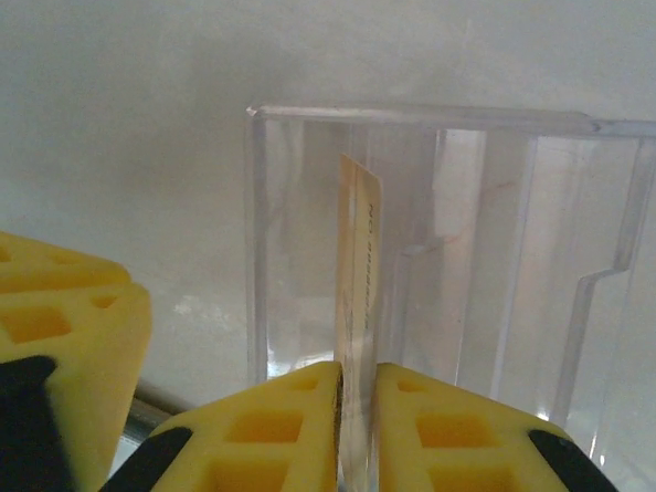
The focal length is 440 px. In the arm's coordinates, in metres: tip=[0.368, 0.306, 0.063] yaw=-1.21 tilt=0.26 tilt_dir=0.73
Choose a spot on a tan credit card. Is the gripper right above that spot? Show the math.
Tan credit card: at (359, 187)
Spot straight below the gripper: (357, 382)
Gap right in the image: about -0.001 m
Gap up in the image: about 0.041 m
Image right, in the arm's axes = (cos(yaw), sin(yaw)) = (cos(-1.21), sin(-1.21)) = (0.353, -0.936)
Image up, in the arm's axes = (-sin(yaw), cos(yaw)) = (0.936, 0.353)
Move = gap right * image right + gap up * image up = -0.001 * (0.353, -0.936) + 0.041 * (0.936, 0.353) = (0.038, 0.015) m
New position = tip + move = (0.368, 0.306) + (0.038, 0.015) = (0.406, 0.321) m
Length of the move = sqrt(0.038^2 + 0.015^2) = 0.041 m
Lined up (within 0.02 m)? 0.041 >= 0.02, so no
